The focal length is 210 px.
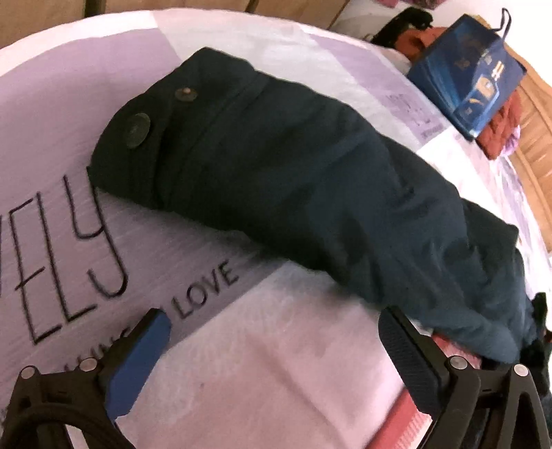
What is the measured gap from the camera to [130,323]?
0.086 metres

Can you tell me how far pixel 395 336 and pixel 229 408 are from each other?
3.60 inches

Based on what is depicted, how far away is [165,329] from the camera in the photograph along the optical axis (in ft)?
0.287

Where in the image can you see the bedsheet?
(241,362)

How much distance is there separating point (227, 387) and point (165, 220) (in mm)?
98

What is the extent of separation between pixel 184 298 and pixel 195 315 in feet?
0.035

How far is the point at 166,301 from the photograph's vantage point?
0.325ft

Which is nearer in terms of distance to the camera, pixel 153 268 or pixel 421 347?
pixel 421 347

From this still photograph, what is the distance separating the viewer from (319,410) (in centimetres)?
10.2

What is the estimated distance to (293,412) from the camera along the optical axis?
0.312 ft

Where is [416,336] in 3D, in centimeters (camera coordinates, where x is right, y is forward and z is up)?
(5.8, 6.7, -4.5)

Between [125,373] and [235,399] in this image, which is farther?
[235,399]

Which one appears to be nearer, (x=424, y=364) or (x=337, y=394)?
(x=424, y=364)

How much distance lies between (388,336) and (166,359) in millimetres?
111

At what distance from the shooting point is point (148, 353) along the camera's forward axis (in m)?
0.070

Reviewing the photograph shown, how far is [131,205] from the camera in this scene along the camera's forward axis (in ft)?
0.349

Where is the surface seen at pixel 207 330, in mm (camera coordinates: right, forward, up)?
(-36, 102, -55)

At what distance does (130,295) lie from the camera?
0.092 m
